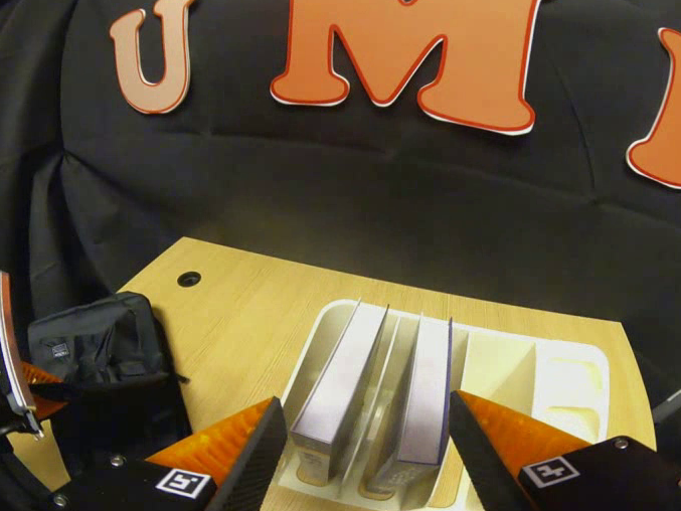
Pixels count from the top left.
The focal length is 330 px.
What distance is there between the bookshelf at [563, 382] and the schoolbag at [112, 364]? Tell me briefly. Answer: Around 0.607 m.
which is deeper the spot at pixel [268, 442] or the schoolbag at [112, 364]
Tell me briefly. Answer: I'd go with the schoolbag at [112, 364].
Determine whether the spot at pixel [134, 72] or the bookshelf at [563, 382] is closer to the camera. Tell me briefly. Answer: the bookshelf at [563, 382]
Could you estimate how far the spot at pixel [135, 468] is from the camera? Tell me briefly. Answer: About 0.062 m from the camera.
If you measured from the camera, would the spot at pixel [359, 289] or the spot at pixel [242, 385] be closer? Tell me briefly. Answer: The spot at pixel [242, 385], it seems.
I need the actual distance from the spot at pixel [186, 126] to the spot at pixel [581, 171], not the on-screen one. Tell me briefly. Answer: roughly 0.653 m
